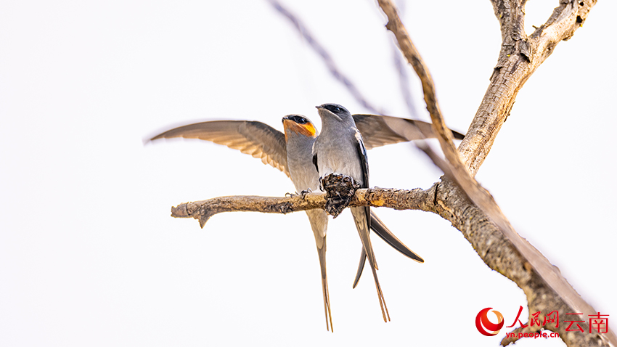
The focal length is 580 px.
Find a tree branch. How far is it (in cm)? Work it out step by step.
Pixel: (300, 203)
Edge pixels: (171, 210), (426, 197)
Span in the image = √((426 - 171)² + (210 - 197)²) = 255 px
Actual span ≈ 26.0 cm
Distance = focal length · actual span / span in the image = 580 · 26.0 / 255 = 59.1 cm
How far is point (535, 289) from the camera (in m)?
0.35
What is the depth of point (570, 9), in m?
0.69
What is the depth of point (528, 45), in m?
0.64
